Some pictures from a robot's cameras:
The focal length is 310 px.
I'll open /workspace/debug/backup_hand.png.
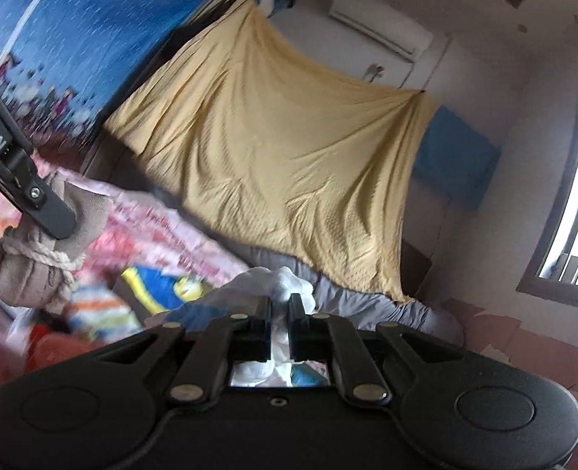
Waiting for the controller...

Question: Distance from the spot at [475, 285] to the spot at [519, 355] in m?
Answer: 0.67m

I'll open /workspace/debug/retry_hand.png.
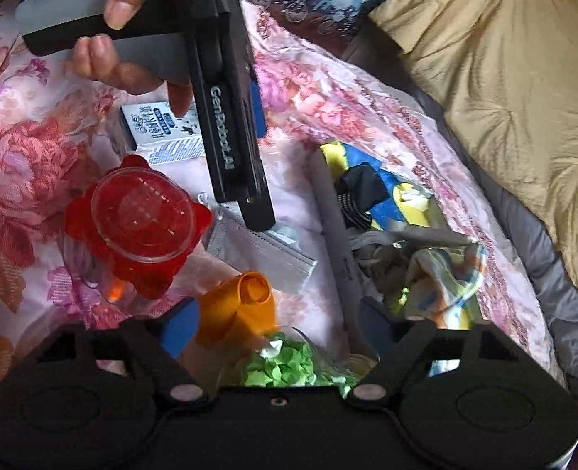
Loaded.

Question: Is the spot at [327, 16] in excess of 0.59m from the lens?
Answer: yes

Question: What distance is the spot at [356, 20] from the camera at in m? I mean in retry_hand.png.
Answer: 1.12m

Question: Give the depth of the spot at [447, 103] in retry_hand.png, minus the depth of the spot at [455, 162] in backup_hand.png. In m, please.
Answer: -0.94m

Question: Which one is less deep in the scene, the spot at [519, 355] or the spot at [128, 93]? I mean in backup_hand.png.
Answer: the spot at [519, 355]

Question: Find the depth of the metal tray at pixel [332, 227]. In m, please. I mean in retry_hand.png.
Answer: 0.31m

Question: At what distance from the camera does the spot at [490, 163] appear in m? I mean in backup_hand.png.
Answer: 1.95m

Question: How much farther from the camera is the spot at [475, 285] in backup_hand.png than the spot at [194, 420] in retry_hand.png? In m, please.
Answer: 1.53m

